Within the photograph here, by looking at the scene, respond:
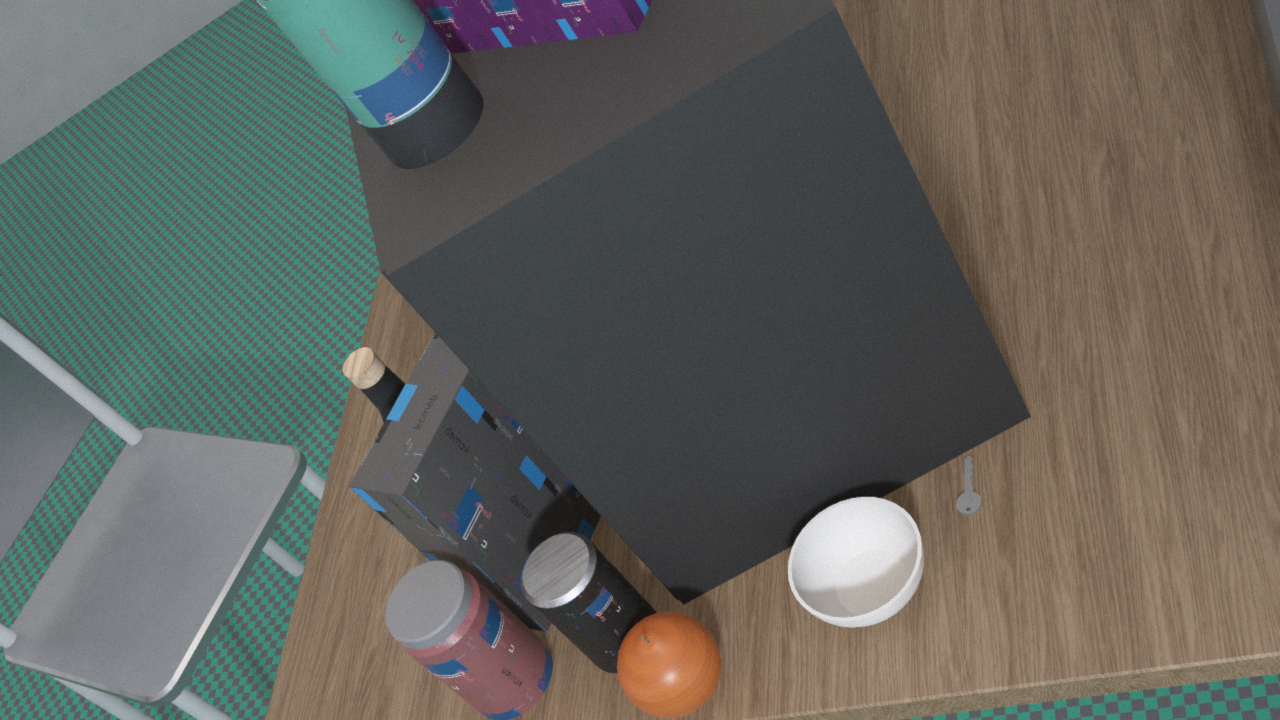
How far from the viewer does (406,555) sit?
141.1cm

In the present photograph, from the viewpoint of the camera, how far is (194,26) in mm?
4431

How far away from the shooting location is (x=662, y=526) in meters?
1.160

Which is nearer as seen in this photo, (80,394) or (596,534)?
(596,534)

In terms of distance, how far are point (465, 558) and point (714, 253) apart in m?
0.358

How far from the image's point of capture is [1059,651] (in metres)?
1.060

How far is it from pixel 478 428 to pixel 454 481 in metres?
0.047

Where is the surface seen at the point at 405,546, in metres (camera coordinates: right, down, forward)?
(-0.221, 0.176, 1.419)

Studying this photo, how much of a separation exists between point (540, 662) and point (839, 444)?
1.009 feet

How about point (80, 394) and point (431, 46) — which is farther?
point (80, 394)

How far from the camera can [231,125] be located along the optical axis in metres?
4.007

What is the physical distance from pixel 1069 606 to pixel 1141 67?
0.541 meters

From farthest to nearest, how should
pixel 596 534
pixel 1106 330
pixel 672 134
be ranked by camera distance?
pixel 596 534, pixel 1106 330, pixel 672 134

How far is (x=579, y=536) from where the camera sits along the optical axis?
3.815 ft

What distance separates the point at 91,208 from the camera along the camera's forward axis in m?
4.086

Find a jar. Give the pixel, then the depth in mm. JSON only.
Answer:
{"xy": [469, 640], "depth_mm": 1159}

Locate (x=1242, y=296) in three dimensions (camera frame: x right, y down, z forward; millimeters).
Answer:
(467, -49, 1165)

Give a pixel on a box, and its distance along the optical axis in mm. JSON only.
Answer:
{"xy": [468, 480], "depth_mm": 1184}

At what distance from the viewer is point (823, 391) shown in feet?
3.629
